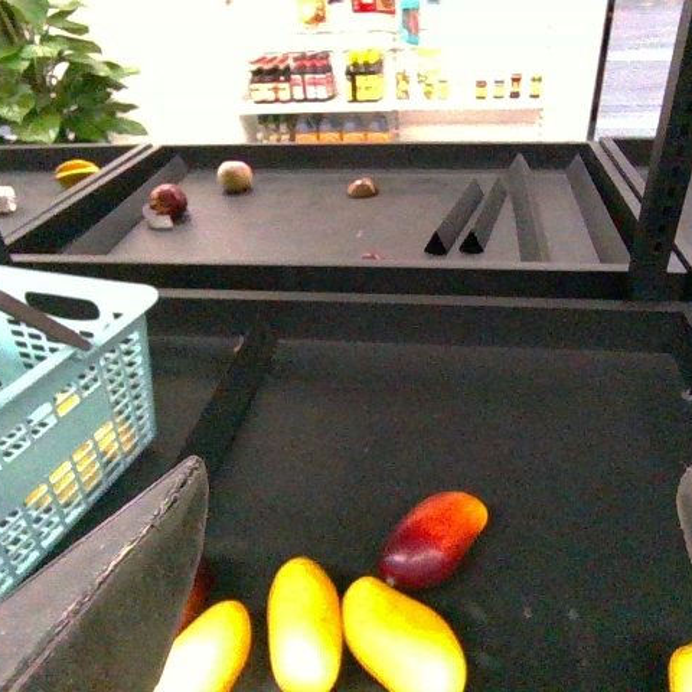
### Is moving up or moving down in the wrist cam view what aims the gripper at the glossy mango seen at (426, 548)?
Down

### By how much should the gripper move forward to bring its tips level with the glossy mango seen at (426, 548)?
28.1 centimeters

